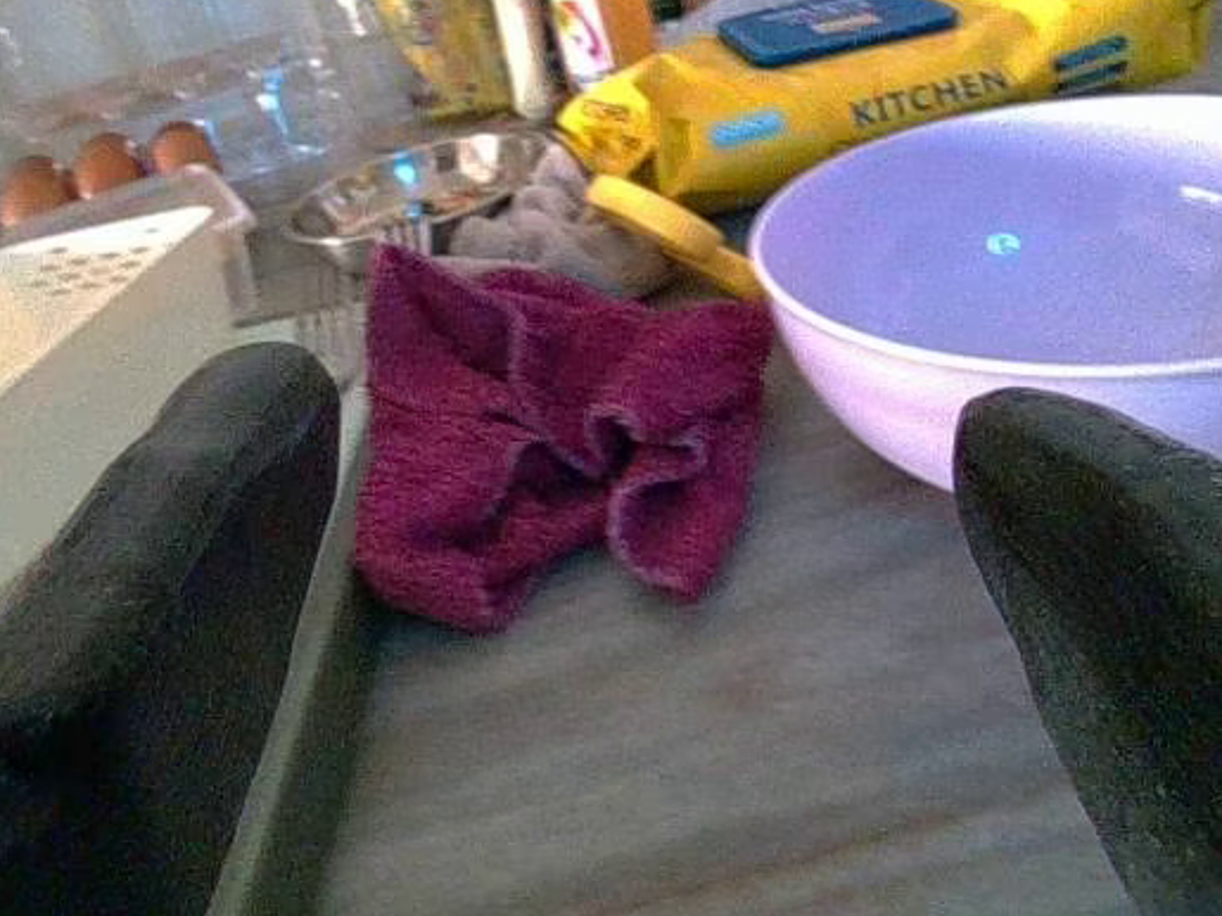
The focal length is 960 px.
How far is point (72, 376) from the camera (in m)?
0.252
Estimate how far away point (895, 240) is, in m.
0.248
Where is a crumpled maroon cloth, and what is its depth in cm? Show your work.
Position in the image: (549, 428)
Opposite edges: (368, 429), (751, 488)
Size in the image = √((751 - 368)² + (488 - 429)²) = 388 px
Real size ≈ 10.0 cm
Distance = focal length × real size / size in the image = 960 × 10.0 / 388 = 24.7 cm
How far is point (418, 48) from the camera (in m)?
0.614
